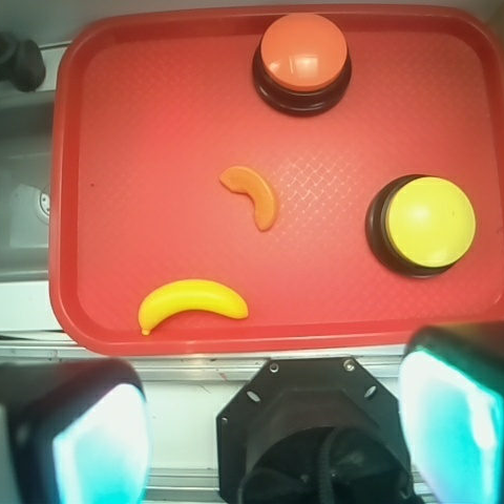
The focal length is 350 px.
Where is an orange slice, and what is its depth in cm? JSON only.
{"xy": [252, 195], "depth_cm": 29.5}
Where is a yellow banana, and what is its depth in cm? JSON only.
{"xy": [192, 303], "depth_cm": 27.7}
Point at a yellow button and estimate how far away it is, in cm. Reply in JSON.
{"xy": [429, 221], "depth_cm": 26.6}
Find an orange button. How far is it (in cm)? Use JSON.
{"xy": [301, 53], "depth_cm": 27.2}
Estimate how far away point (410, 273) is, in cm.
29.0
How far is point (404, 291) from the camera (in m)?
0.298
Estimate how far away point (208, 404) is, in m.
0.297
